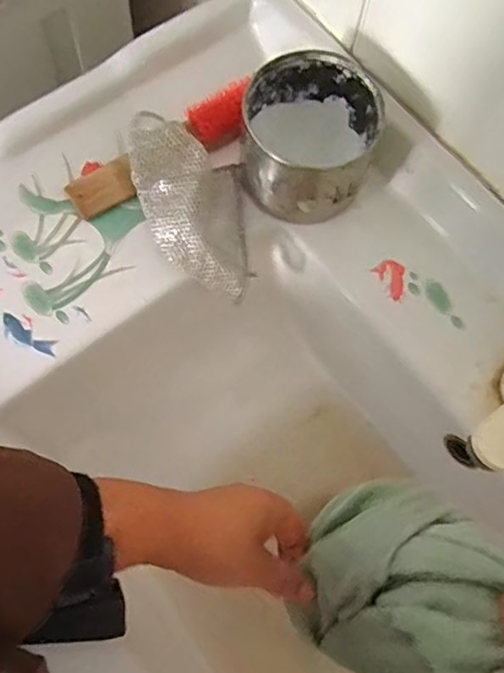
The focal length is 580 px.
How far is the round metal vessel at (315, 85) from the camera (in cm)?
45.1
